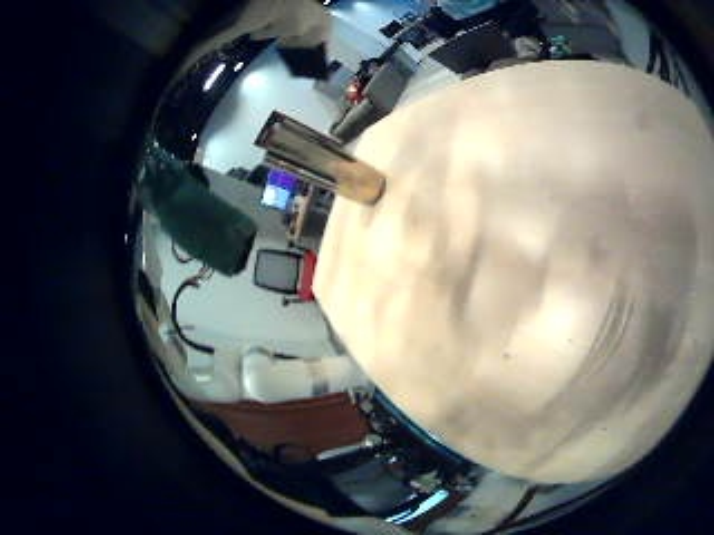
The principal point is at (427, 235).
Looking through the camera, pixel 320,346 is about one thousand four hundred fifty-four millimetres away.
Pixel 402,348 lies at roughly two hundred fifty-five millimetres from the camera.
The distance from pixel 509,159 to pixel 320,346 is two thousand two hundred ninety millimetres.
The extra depth of pixel 400,250 over pixel 433,335 is eighty-nine millimetres.
The estimated depth of pixel 503,284 from the camera is one hundred ninety millimetres.
The distance between the lens and pixel 485,266 is two hundred ten millimetres.
